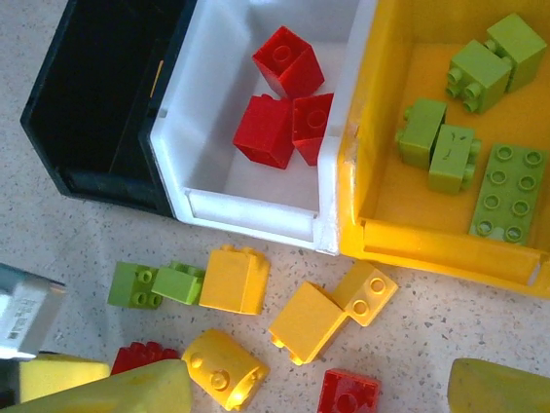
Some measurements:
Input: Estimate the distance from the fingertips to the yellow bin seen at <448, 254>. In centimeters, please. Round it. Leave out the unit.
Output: 14
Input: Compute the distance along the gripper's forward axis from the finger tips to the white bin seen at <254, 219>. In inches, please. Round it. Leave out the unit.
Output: 6
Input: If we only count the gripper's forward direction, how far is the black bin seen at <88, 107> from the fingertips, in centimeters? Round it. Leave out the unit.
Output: 25
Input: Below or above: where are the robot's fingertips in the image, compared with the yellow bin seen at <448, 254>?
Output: below
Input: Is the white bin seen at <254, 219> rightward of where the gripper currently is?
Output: no
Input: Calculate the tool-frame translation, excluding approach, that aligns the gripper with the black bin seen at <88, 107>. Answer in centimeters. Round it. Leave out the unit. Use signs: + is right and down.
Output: -19, -3
